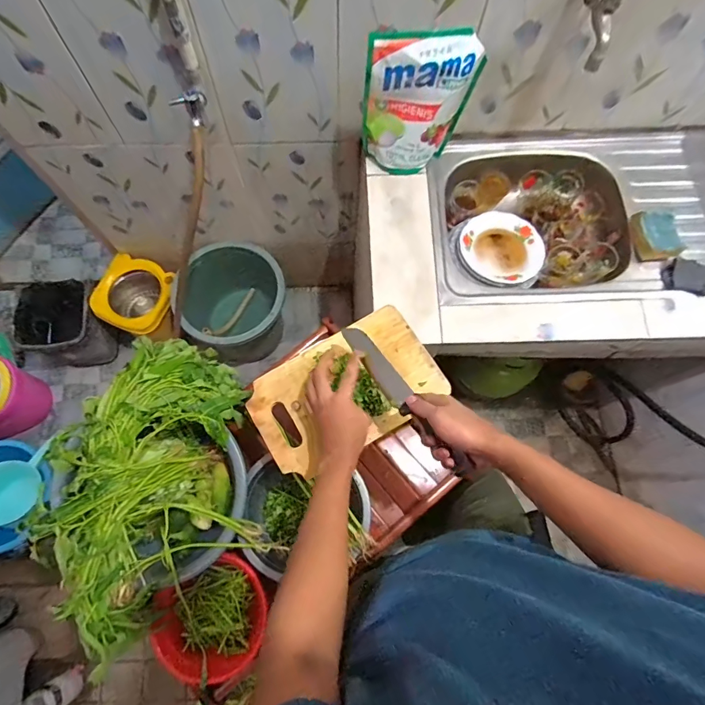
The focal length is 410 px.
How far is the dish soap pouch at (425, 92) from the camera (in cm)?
76.5
